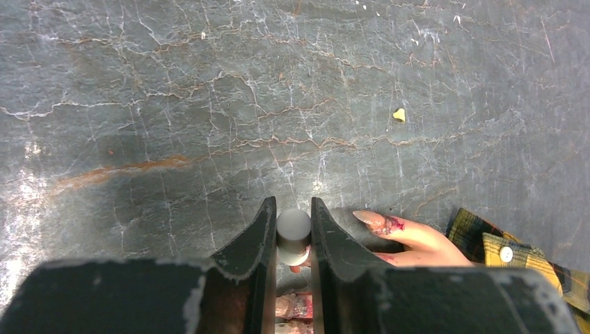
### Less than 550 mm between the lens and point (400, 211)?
yes

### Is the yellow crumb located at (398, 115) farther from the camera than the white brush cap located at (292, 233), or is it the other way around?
the yellow crumb

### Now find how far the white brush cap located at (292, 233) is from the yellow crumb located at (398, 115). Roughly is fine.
156 mm

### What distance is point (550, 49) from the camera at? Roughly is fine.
403 mm

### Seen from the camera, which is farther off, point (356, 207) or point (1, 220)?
point (356, 207)

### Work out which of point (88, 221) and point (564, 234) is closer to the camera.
point (88, 221)

